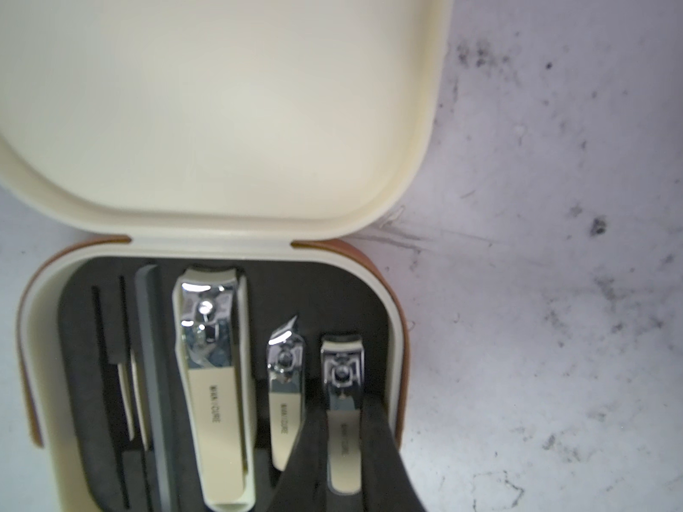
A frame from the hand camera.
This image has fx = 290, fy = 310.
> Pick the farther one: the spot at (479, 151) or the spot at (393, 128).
spot at (479, 151)
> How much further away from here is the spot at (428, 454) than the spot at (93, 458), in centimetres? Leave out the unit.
2.4
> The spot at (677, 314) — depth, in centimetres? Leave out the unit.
10.9
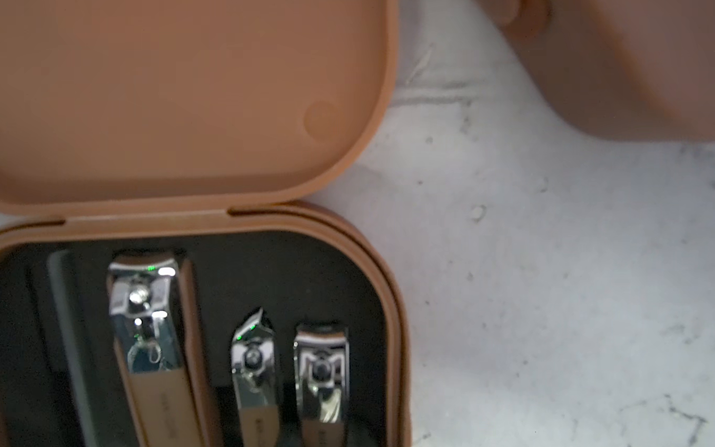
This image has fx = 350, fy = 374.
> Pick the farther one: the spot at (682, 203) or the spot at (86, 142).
spot at (682, 203)
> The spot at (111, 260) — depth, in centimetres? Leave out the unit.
7.5
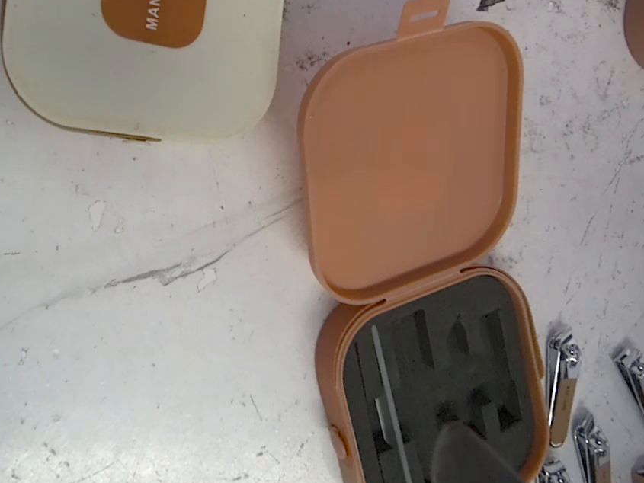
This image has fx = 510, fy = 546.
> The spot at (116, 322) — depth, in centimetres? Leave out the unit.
21.4
